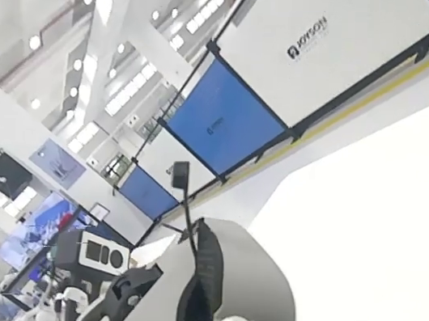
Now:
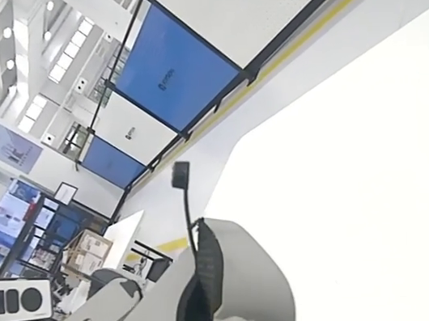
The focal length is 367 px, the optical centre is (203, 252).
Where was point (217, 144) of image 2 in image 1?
[253, 191]
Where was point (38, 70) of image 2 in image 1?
[97, 101]
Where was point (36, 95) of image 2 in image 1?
[90, 122]
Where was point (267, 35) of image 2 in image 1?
[318, 101]
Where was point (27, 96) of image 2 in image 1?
[82, 122]
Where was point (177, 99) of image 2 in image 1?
[222, 144]
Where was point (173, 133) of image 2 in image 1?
[212, 176]
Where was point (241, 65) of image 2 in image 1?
[288, 124]
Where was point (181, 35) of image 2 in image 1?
[237, 88]
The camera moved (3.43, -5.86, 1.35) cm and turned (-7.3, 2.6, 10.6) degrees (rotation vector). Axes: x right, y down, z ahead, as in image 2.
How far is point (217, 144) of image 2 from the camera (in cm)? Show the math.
Same point in image 1: (253, 191)
Lens distortion: small
Without the rotation = (253, 191) rotated by (7.3, -2.6, -10.6) degrees = (221, 135)
Shift in y = 135 − 144 = -9 px, too small to triangulate
Depth by eye ≈ 304.9 cm
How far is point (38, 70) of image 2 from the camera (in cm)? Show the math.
Same point in image 1: (97, 101)
Lens distortion: small
Without the rotation = (97, 101) rotated by (7.3, -2.6, -10.6) degrees = (39, 66)
Shift in y = 66 − 70 = -4 px, too small to triangulate
Depth by eye ≈ 605.5 cm
